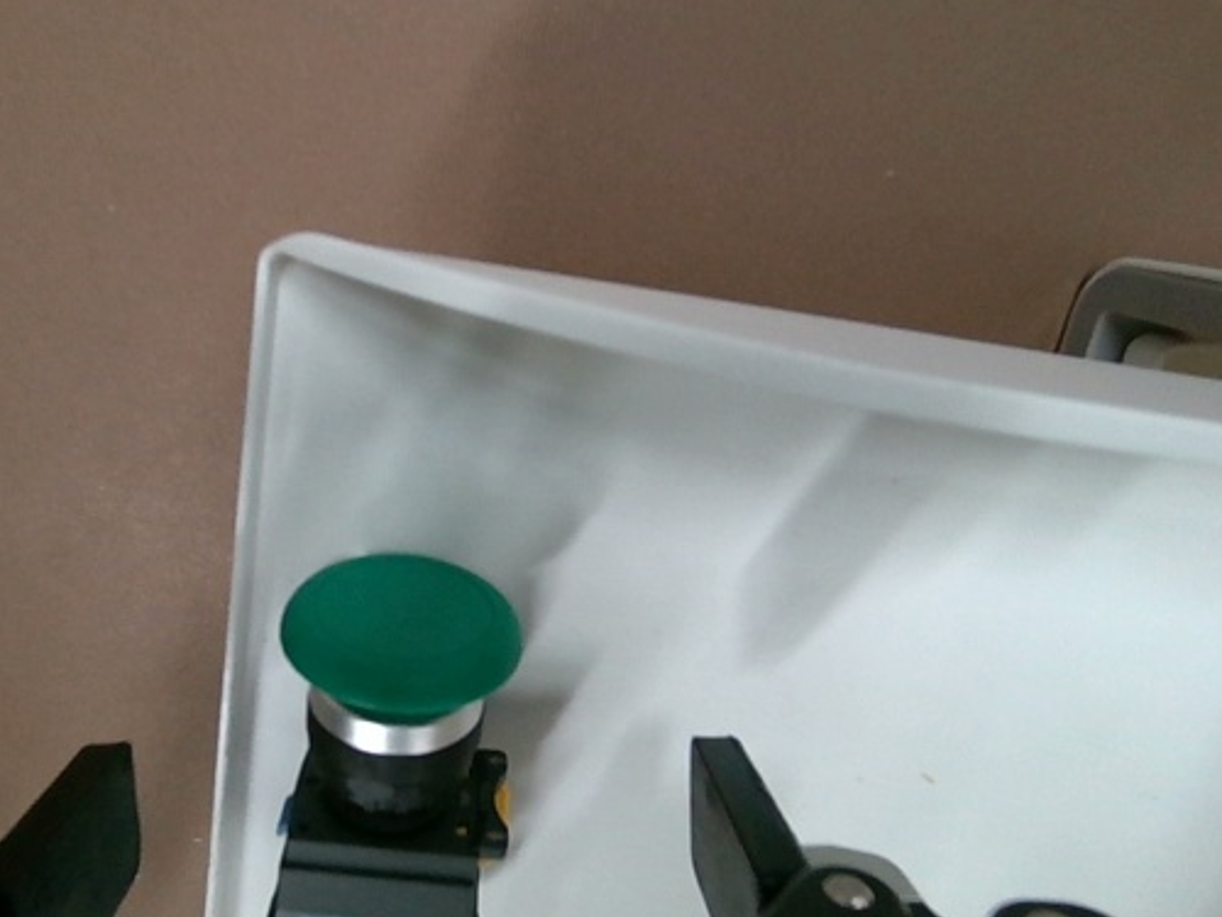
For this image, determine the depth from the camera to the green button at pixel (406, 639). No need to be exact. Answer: About 15 centimeters.
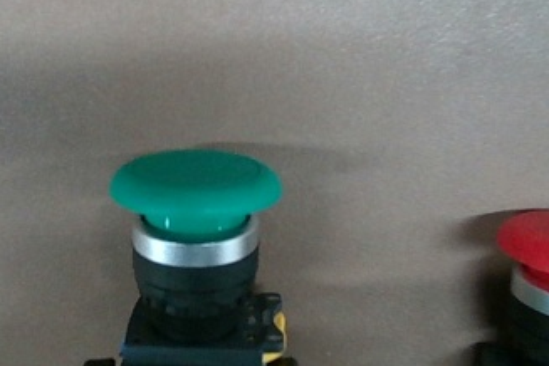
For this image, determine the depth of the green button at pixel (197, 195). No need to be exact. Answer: About 14 centimeters.
